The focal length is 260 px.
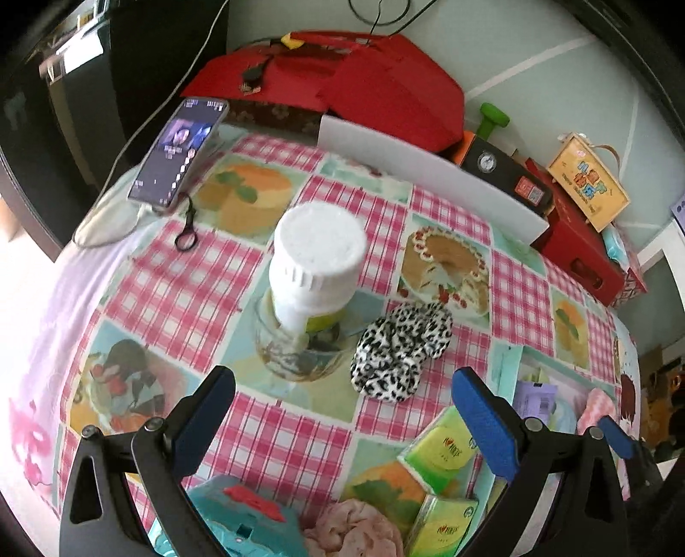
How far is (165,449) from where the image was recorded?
2.19 inches

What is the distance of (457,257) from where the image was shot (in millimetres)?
281

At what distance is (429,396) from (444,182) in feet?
0.976

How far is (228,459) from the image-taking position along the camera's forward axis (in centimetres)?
15.6

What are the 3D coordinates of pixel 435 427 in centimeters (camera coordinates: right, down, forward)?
(7.2, 10.2, 17.4)

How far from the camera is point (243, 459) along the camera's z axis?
0.158m

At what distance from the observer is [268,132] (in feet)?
1.494

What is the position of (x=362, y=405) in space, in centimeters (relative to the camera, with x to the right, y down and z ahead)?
(1.7, 8.7, 19.4)

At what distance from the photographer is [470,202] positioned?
352 mm

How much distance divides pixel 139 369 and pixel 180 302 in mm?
70

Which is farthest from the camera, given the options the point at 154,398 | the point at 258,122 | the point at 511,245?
the point at 258,122

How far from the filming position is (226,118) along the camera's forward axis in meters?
0.456

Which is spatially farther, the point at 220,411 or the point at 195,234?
the point at 195,234

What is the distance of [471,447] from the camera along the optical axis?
16.8cm

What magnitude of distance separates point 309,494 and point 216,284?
7.49 inches

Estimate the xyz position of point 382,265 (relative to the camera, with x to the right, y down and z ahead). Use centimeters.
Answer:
(4.1, -3.0, 25.7)

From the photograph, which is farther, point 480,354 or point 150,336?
point 480,354

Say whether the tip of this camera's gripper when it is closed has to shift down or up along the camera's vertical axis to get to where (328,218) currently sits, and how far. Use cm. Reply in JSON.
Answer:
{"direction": "up", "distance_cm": 7.7}

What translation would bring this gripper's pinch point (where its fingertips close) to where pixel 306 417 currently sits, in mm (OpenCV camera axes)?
(-26, 57, 52)

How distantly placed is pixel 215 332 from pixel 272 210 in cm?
13.8

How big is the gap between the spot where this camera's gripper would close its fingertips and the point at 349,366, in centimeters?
8.1

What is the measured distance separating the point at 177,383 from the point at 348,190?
0.263 meters

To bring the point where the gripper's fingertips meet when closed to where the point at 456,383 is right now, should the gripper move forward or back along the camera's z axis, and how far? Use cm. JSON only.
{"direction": "back", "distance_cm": 3.0}

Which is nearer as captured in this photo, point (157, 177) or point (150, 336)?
point (150, 336)

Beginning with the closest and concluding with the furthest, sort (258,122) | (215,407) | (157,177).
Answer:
1. (215,407)
2. (157,177)
3. (258,122)

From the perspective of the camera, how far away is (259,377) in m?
0.189

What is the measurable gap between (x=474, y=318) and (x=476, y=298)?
0.026 meters
